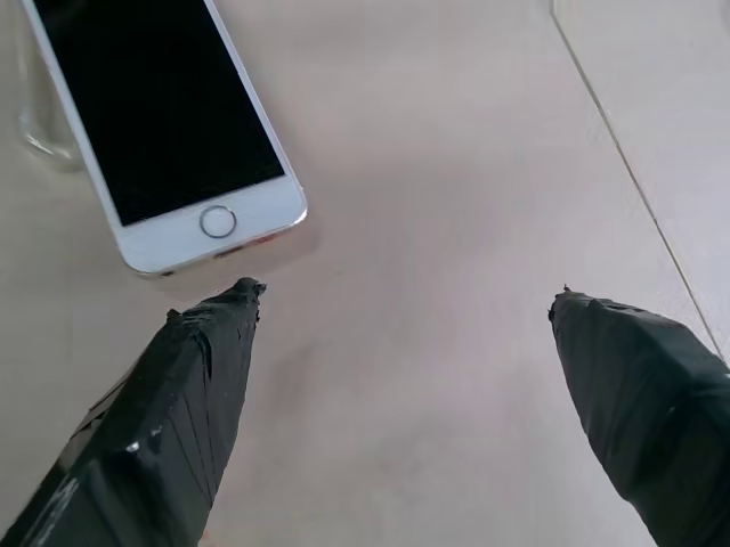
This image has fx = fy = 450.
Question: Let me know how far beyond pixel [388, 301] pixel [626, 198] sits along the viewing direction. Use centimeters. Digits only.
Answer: 4.5

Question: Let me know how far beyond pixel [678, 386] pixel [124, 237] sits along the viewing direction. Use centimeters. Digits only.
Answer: 6.8

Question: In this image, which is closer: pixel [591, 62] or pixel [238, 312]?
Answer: pixel [238, 312]

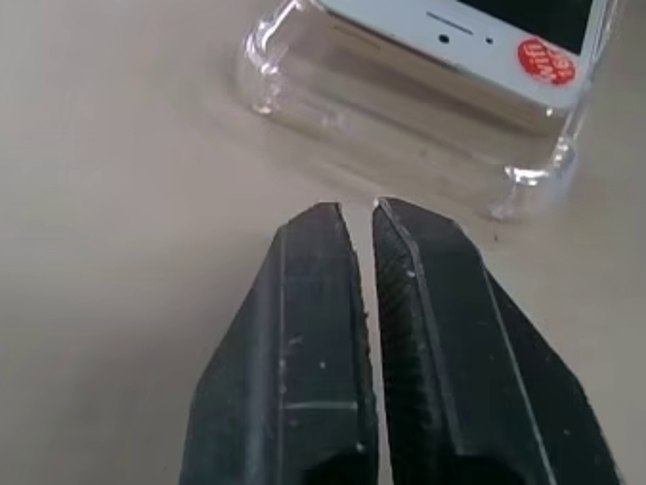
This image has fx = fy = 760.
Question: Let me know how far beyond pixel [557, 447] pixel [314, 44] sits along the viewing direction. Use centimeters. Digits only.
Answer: 7.6

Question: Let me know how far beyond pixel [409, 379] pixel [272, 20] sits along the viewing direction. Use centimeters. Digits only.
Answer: 7.5

